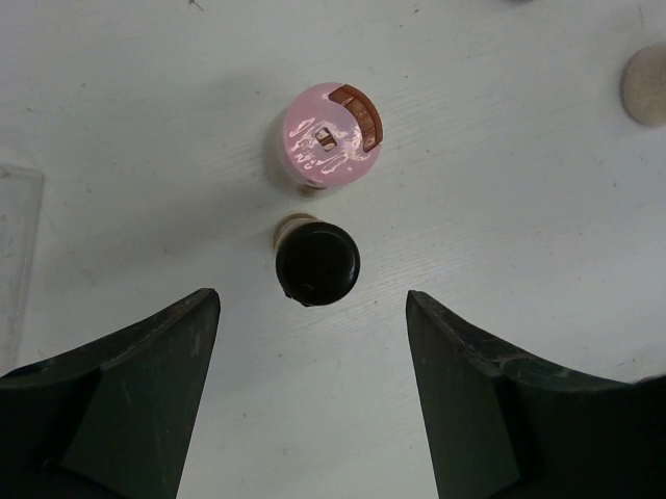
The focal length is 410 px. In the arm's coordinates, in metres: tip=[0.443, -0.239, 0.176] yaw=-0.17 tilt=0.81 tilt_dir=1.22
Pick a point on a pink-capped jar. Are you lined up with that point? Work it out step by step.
Pink-capped jar: at (324, 137)
Spot straight below the gripper: (297, 280)
Error right in the image ≈ 0.012 m
Error up in the image ≈ 0.065 m
Image right, in the arm's axes = (cos(yaw), sin(yaw)) = (cos(-0.17), sin(-0.17)) = (0.986, -0.169)
Image up, in the arm's axes = (-sin(yaw), cos(yaw)) = (0.169, 0.986)
Move = error right * image right + error up * image up = 0.012 * (0.986, -0.169) + 0.065 * (0.169, 0.986) = (0.023, 0.062) m
New position = tip + move = (0.443, -0.239) + (0.023, 0.062) = (0.466, -0.177) m
Length of the move = sqrt(0.023^2 + 0.062^2) = 0.066 m
Lined up (within 0.02 m)? 0.066 >= 0.02, so no
